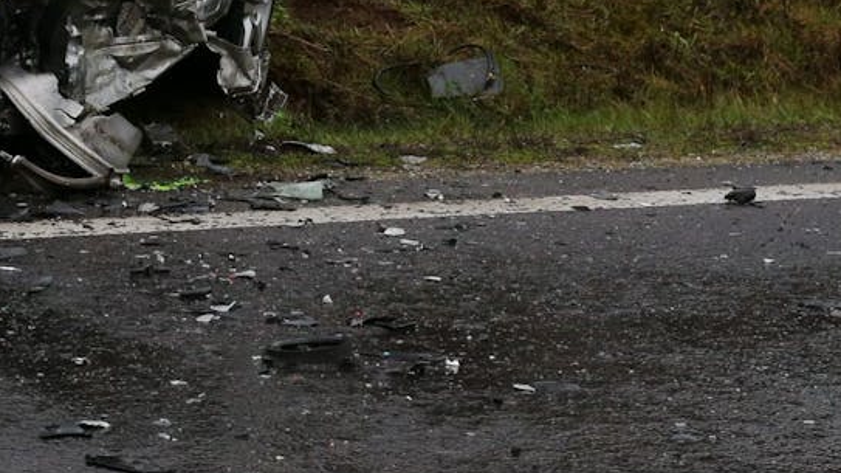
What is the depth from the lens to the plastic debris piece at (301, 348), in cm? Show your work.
Opposite edges: (261, 352), (352, 349)
Physical size across the view ≈ 21.0 cm
Size in pixels = √((352 - 261)² + (352 - 349)²) = 91 px
Focal length ≈ 2330 px
Distance = focal length × physical size / size in pixels = 2330 × 21.0 / 91 = 537.7 cm
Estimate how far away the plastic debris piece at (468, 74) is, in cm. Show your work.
Opposite edges: (427, 88), (500, 69)
Physical size across the view ≈ 30.8 cm
Size in pixels = √((500 - 427)² + (88 - 69)²) = 75 px
Distance = focal length × physical size / size in pixels = 2330 × 30.8 / 75 = 956.9 cm
